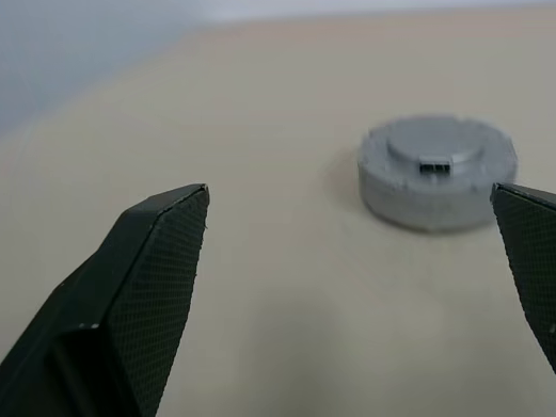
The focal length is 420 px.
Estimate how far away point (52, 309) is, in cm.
5.8
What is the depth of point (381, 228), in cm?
20.6
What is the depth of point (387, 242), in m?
0.197
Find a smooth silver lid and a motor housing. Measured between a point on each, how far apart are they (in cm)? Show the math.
Smooth silver lid: at (437, 141), depth ≈ 20.9 cm
Motor housing: at (437, 195), depth ≈ 18.8 cm
Gap in the image plane ≈ 2.6 cm
Depth gap = 20.9 - 18.8 = 2.1 cm
Total distance = √(gap in the image plane² + depth gap²) = √(2.6² + 2.1²) = 3.3 cm
